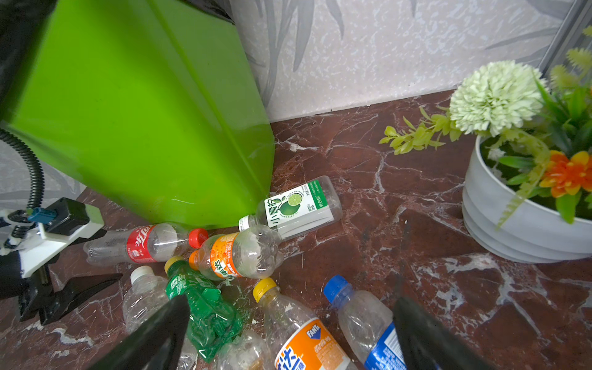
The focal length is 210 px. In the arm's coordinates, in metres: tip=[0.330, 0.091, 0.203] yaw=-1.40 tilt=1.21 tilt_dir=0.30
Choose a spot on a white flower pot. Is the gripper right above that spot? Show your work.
White flower pot: pixel (535, 238)
Spot straight below the gripper: (334, 344)
Gap right in the image ≈ 0.184 m
Gap up in the image ≈ 0.060 m
Image right, in the arm's axes = (cos(yaw), sin(yaw)) = (cos(-1.40), sin(-1.40)) = (0.170, -0.985)
Image up, in the arm's axes = (-sin(yaw), cos(yaw)) = (0.985, 0.170)
Move = gap right × image right + gap up × image up = 0.184 × (0.170, -0.985) + 0.060 × (0.985, 0.170) = (0.090, -0.171) m
Goal = tip + move = (0.330, 0.091) + (0.090, -0.171) = (0.420, -0.080) m
Distance to move = √(0.090² + (-0.171)²) = 0.193 m
Lined up (within 0.02 m)? 0.193 ≥ 0.02, so no
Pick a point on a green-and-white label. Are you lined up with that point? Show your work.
Green-and-white label: pixel (301, 201)
Spot straight below the gripper: (334, 344)
Gap right in the image ≈ -0.026 m
Gap up in the image ≈ 0.170 m
Image right, in the arm's axes = (cos(yaw), sin(yaw)) = (cos(-1.40), sin(-1.40)) = (0.170, -0.985)
Image up, in the arm's axes = (-sin(yaw), cos(yaw)) = (0.985, 0.170)
Move = gap right × image right + gap up × image up = -0.026 × (0.170, -0.985) + 0.170 × (0.985, 0.170) = (0.163, 0.055) m
Goal = tip + move = (0.330, 0.091) + (0.163, 0.055) = (0.493, 0.146) m
Distance to move = √(0.163² + 0.055²) = 0.172 m
Lined up (within 0.02 m)? 0.172 ≥ 0.02, so no
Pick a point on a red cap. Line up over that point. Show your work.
Red cap: pixel (198, 234)
Spot straight below the gripper: (334, 344)
Gap right in the image ≈ -0.198 m
Gap up in the image ≈ 0.145 m
Image right, in the arm's axes = (cos(yaw), sin(yaw)) = (cos(-1.40), sin(-1.40)) = (0.170, -0.985)
Image up, in the arm's axes = (-sin(yaw), cos(yaw)) = (0.985, 0.170)
Move = gap right × image right + gap up × image up = -0.198 × (0.170, -0.985) + 0.145 × (0.985, 0.170) = (0.109, 0.220) m
Goal = tip + move = (0.330, 0.091) + (0.109, 0.220) = (0.439, 0.311) m
Distance to move = √(0.109² + 0.220²) = 0.246 m
Already lined up (within 0.02 m)? 0.246 ≥ 0.02, so no
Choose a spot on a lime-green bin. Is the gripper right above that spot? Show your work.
Lime-green bin: pixel (132, 103)
Spot straight below the gripper: (334, 344)
Gap right in the image ≈ -0.136 m
Gap up in the image ≈ 0.161 m
Image right, in the arm's axes = (cos(yaw), sin(yaw)) = (cos(-1.40), sin(-1.40)) = (0.170, -0.985)
Image up, in the arm's axes = (-sin(yaw), cos(yaw)) = (0.985, 0.170)
Move = gap right × image right + gap up × image up = -0.136 × (0.170, -0.985) + 0.161 × (0.985, 0.170) = (0.135, 0.161) m
Goal = tip + move = (0.330, 0.091) + (0.135, 0.161) = (0.465, 0.252) m
Distance to move = √(0.135² + 0.161²) = 0.210 m
Lined up (within 0.02 m)? 0.210 ≥ 0.02, so no
